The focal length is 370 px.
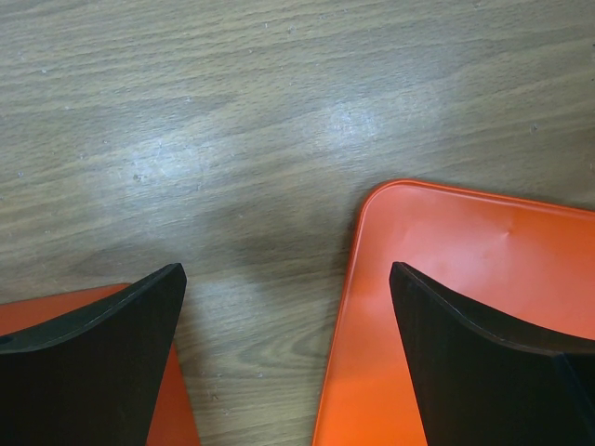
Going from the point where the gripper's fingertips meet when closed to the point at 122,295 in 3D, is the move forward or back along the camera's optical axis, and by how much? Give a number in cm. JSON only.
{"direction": "back", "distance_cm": 4.2}

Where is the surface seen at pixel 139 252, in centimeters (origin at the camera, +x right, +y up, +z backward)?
(-8.2, -1.4, -18.7)

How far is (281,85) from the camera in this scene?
0.176 meters

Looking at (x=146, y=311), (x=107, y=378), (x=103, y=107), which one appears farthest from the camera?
(x=103, y=107)

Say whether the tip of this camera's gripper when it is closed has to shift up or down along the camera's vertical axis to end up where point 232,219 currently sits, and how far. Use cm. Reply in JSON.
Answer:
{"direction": "up", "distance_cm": 2.2}

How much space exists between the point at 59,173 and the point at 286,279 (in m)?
0.126

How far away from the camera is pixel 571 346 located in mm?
64

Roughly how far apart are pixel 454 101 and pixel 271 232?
0.113 m

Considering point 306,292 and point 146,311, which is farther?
point 306,292

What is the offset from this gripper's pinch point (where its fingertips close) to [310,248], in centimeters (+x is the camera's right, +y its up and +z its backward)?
(1.1, 0.7, -4.2)

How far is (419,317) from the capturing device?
114 mm

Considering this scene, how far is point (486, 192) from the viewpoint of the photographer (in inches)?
7.29

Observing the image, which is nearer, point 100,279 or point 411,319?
point 411,319

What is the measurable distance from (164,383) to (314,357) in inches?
3.09

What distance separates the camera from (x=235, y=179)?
0.601 feet

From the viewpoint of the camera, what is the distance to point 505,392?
67 millimetres

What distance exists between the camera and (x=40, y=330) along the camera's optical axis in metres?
0.083

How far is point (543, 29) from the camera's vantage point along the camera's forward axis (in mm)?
177

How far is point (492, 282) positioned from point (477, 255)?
18 millimetres

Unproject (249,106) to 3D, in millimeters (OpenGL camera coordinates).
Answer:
(-25, 58, -177)

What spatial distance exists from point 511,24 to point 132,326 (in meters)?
0.211

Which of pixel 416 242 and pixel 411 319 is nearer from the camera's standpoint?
pixel 411 319

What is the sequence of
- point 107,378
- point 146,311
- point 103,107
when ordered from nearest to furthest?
point 107,378
point 146,311
point 103,107

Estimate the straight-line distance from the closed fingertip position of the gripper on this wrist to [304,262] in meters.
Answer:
0.044

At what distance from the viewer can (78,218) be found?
0.183m

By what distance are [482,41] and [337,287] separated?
0.143 metres

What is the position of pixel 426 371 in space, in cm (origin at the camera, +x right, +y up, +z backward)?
(3.8, -4.4, -10.8)
